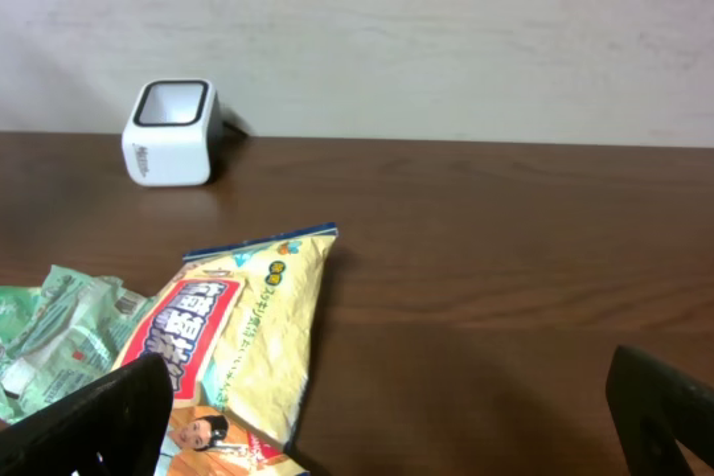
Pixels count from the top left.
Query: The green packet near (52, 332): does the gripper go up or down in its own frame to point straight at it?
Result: down
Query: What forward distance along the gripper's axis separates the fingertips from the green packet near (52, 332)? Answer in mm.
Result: 127
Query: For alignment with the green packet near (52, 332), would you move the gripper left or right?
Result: left
